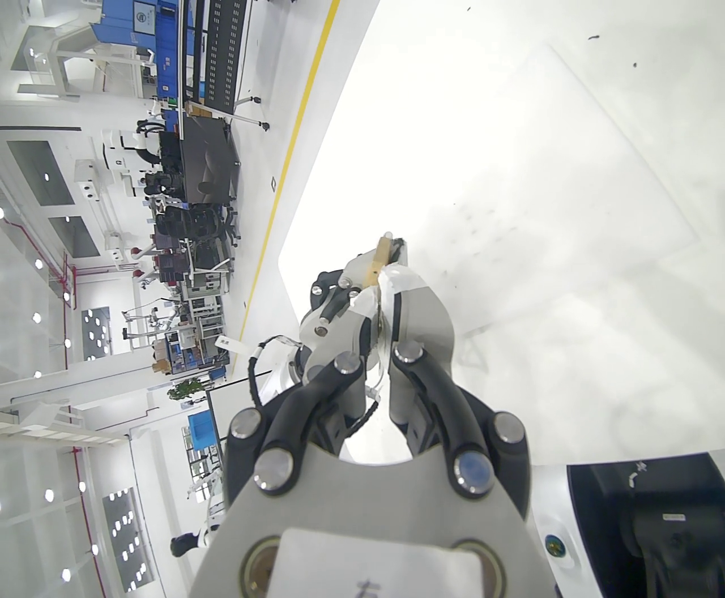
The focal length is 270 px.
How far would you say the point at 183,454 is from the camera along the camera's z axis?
5327 mm

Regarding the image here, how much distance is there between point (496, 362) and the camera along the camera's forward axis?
305mm

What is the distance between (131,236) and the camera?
18.257 ft

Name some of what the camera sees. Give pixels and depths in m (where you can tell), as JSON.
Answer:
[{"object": "key", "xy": [382, 330], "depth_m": 0.137}, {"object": "lock", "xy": [379, 261]}]

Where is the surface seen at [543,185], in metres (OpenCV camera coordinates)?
(0.152, -0.092, 0.238)

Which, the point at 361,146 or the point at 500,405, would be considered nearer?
the point at 500,405

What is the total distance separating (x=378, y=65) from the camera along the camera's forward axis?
37.2 centimetres

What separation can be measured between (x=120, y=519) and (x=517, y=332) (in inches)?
320.82

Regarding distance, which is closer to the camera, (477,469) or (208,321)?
(477,469)

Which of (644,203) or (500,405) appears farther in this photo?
(500,405)

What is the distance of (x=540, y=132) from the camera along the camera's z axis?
9.10 inches

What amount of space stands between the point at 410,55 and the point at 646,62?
247 millimetres

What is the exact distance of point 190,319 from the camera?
20.402ft

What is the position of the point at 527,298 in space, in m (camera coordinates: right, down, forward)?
(0.153, 0.008, 0.267)

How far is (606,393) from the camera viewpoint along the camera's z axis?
0.226 m

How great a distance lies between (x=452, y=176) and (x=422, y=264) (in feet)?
0.371

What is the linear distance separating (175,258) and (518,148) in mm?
5974

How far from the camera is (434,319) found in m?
0.114
